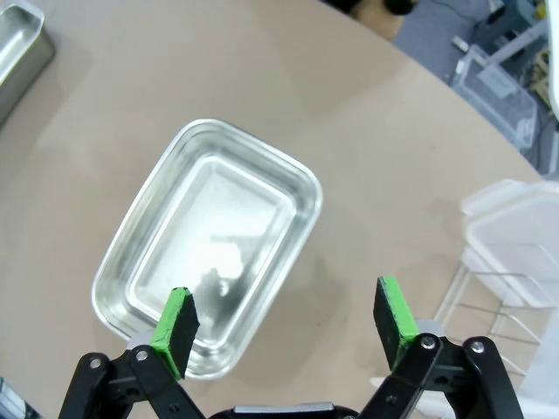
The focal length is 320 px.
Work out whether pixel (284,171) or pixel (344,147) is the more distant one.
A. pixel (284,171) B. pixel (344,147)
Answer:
B
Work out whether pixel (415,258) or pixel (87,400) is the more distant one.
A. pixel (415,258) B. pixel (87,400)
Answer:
A
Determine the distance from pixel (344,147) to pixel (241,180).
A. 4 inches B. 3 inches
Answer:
A
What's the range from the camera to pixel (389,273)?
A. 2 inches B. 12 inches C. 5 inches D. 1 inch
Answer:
B
